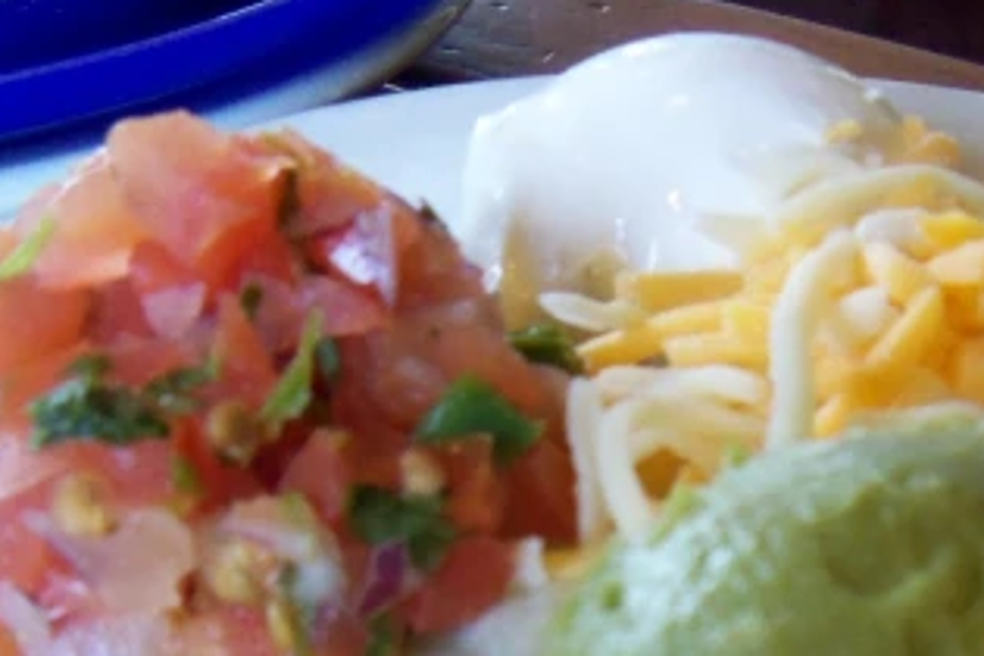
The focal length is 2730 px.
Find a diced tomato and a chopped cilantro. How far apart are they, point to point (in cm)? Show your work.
Diced tomato: pixel (229, 332), depth ≈ 24.2 cm
Chopped cilantro: pixel (95, 410), depth ≈ 23.6 cm
Difference in the image plane ≈ 1.3 cm
Depth difference = 24.2 − 23.6 = 0.6 cm
Straight-line distance = √(difference in the image plane² + depth difference²) = √(1.3² + 0.6²) = 1.4 cm
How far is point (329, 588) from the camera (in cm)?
23.9
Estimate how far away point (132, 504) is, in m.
0.238
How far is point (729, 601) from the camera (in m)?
0.205
